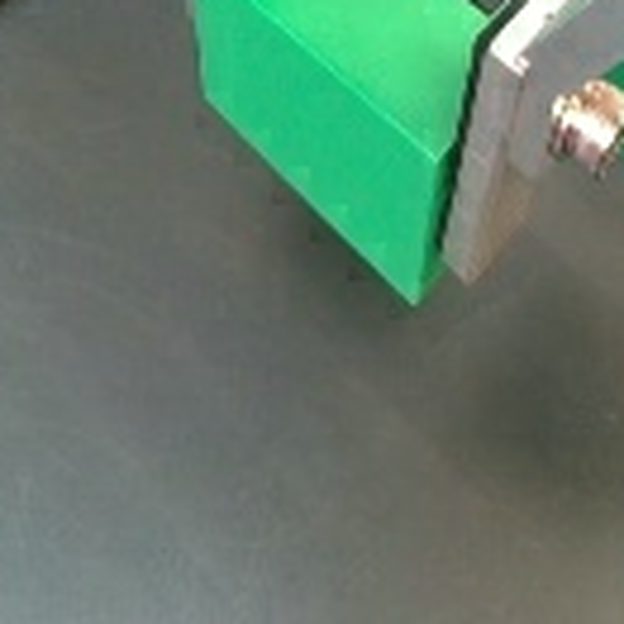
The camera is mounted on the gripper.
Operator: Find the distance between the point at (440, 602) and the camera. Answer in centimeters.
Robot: 16.8 cm
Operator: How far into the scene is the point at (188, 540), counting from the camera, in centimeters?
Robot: 17.4 cm
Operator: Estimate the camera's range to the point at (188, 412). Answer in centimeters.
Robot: 18.9 cm
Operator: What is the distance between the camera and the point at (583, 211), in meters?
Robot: 0.220 m
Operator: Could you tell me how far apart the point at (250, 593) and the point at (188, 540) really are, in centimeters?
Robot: 1.7 cm
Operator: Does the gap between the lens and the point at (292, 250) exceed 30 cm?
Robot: No
